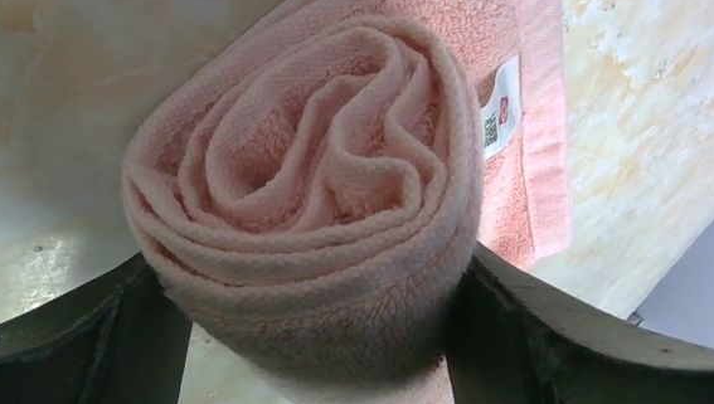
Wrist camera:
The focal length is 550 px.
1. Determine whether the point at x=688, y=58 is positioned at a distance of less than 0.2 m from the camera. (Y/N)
N
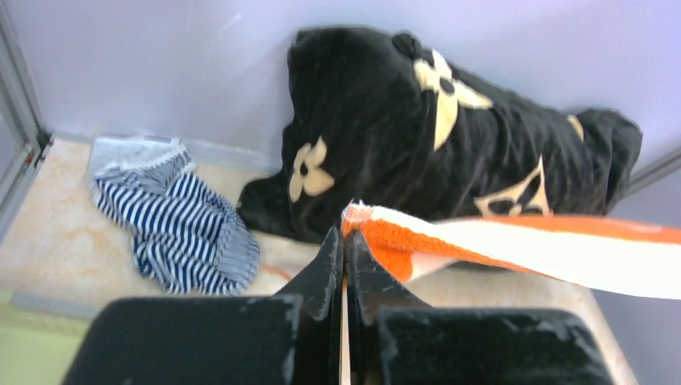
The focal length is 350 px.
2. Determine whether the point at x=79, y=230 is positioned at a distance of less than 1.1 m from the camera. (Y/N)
Y
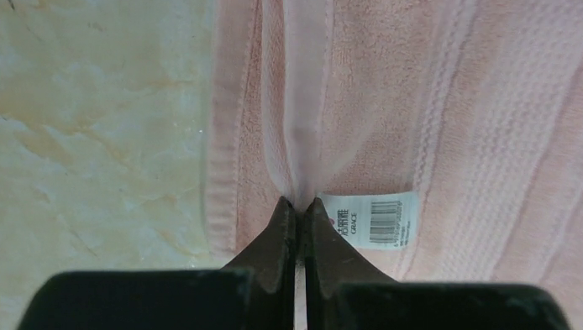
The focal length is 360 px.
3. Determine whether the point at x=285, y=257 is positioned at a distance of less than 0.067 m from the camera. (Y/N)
N
